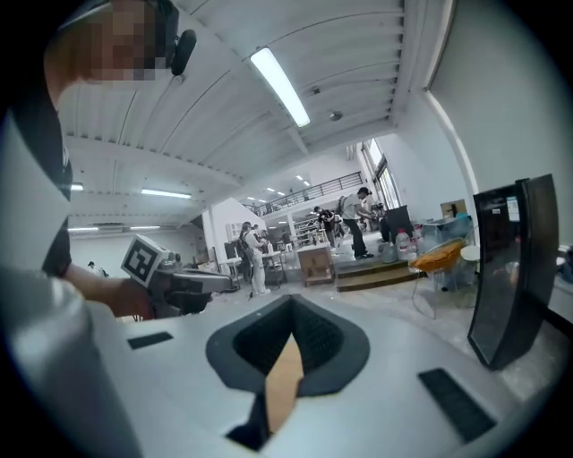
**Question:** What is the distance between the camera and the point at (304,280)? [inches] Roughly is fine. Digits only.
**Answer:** 104

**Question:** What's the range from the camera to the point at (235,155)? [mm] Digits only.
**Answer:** 2426

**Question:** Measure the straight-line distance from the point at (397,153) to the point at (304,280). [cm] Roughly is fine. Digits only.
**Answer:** 352

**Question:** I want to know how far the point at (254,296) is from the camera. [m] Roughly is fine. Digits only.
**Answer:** 2.62

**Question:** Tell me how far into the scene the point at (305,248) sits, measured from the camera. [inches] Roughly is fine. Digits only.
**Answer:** 105

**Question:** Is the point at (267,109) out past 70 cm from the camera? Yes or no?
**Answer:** Yes

